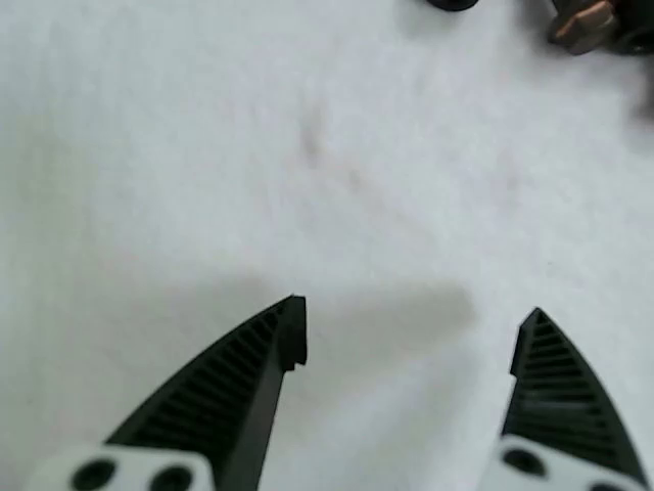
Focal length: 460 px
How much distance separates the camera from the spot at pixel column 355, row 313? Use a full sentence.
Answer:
The z-distance from the camera to the spot at pixel column 355, row 313 is 139 mm.
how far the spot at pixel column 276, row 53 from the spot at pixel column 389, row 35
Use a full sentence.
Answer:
Taking depth into account, the spot at pixel column 276, row 53 and the spot at pixel column 389, row 35 are 37 mm apart.
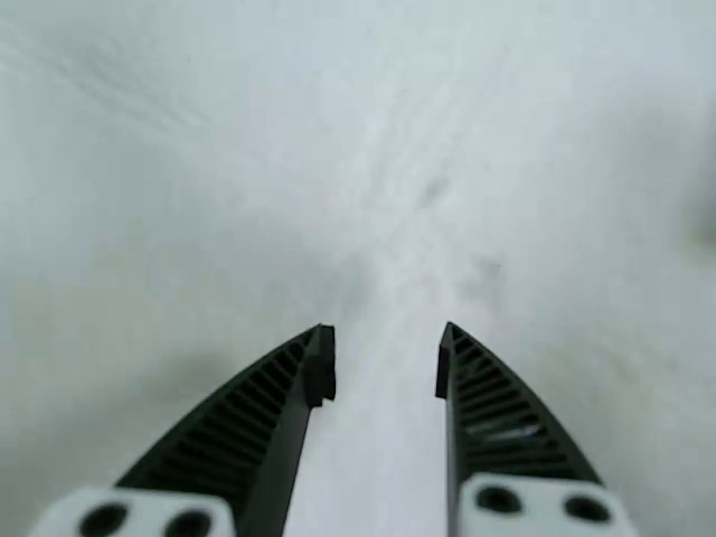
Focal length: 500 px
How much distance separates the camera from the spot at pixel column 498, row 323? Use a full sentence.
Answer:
The z-distance from the camera to the spot at pixel column 498, row 323 is 161 mm.
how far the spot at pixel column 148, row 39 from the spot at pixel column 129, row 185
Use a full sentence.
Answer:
Taking depth into account, the spot at pixel column 148, row 39 and the spot at pixel column 129, row 185 are 53 mm apart.
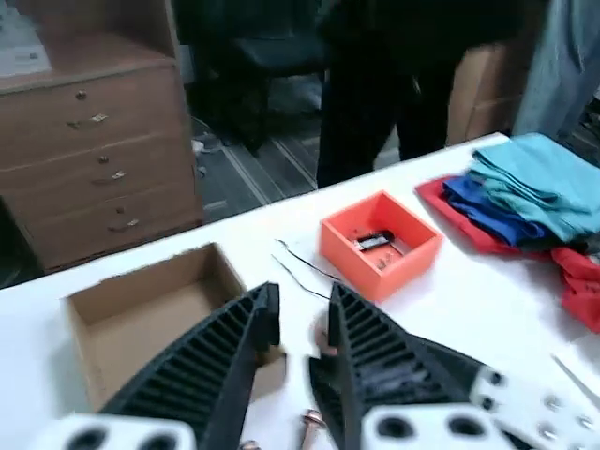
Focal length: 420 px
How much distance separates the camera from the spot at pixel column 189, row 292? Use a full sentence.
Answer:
The z-distance from the camera to the spot at pixel column 189, row 292 is 454 mm.
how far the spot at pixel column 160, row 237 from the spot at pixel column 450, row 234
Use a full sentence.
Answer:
Taking depth into account, the spot at pixel column 160, row 237 and the spot at pixel column 450, row 234 are 1042 mm apart.
